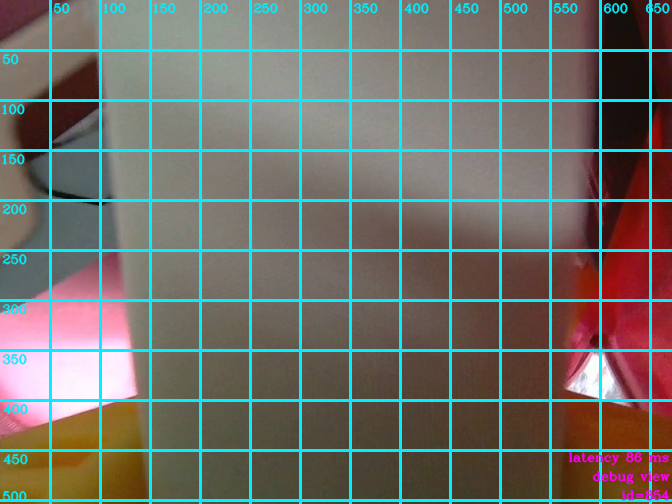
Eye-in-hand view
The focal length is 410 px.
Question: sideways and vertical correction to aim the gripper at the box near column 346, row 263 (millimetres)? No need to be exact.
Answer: 1mm to the left and 46mm up.

